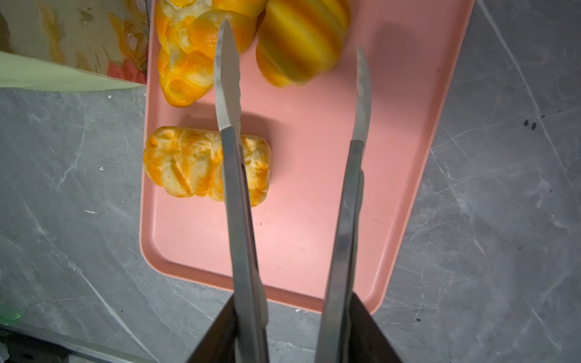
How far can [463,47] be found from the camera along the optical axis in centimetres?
19.8

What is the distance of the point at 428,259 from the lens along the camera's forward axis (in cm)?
24.3

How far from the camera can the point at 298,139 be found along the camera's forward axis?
22.4 cm

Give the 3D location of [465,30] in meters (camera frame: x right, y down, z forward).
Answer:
(0.146, -0.118, 0.184)

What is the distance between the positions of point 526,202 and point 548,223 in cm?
3.2

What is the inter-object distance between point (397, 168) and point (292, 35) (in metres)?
0.147

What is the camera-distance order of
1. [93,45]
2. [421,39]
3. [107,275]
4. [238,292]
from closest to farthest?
[238,292] < [93,45] < [421,39] < [107,275]

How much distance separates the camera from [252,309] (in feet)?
0.255

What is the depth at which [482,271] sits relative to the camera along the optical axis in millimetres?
241

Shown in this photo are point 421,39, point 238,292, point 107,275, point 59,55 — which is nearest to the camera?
point 238,292

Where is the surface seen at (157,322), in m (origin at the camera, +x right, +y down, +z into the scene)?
(-0.166, 0.164, 0.291)

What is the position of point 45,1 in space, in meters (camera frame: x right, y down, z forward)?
(-0.143, -0.098, 0.131)

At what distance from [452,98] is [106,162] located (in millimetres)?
357

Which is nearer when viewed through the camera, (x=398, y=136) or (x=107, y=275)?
(x=398, y=136)

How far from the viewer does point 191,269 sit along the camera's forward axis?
0.867 feet

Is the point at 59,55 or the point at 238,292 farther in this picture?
the point at 59,55

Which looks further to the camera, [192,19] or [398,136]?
[398,136]

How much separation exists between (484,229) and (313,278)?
180 millimetres

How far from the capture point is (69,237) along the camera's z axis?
0.275 m

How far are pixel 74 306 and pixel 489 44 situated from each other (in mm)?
529

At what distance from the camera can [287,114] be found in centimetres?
22.0

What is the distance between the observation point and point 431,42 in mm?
196

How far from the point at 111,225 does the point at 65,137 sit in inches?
3.97
